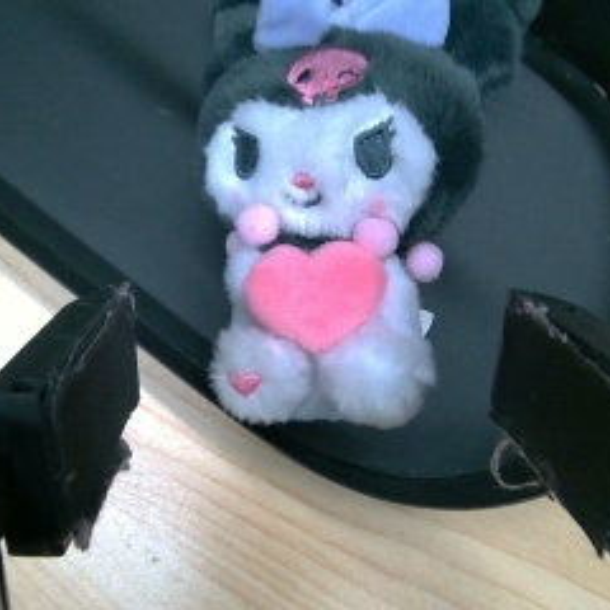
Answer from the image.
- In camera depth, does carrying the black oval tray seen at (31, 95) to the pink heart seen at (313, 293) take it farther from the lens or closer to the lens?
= closer
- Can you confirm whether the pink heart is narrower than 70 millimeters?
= yep
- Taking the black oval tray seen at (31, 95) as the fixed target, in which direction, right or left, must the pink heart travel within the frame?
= left
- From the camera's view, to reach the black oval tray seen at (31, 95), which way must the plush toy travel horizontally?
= left
